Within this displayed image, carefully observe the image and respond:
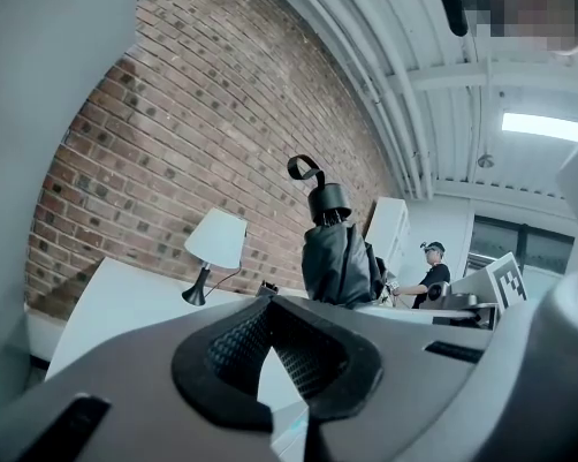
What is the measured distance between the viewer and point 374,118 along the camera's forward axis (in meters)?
1.526

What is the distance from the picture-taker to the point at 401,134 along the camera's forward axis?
149.0 centimetres

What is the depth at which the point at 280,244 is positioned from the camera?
1040 mm

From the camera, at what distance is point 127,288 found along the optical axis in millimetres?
407

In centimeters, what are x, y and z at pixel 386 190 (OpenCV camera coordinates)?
(125.1, -49.2, 207.7)

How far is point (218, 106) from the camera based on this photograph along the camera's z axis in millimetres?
600

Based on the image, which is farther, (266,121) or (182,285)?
(266,121)

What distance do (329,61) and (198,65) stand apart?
1.026 m

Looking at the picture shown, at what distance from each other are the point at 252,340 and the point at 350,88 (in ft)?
5.808

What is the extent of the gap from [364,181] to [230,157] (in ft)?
4.396

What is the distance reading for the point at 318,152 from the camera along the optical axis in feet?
3.538

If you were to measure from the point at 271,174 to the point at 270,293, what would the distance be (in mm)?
603

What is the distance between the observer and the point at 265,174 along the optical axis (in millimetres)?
850

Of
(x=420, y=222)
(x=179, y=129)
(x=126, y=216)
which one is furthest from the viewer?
(x=420, y=222)

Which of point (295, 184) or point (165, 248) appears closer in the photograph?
point (165, 248)

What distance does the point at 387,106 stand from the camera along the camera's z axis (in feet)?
4.275

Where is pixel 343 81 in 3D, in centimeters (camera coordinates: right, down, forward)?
(48.4, -119.7, 111.3)
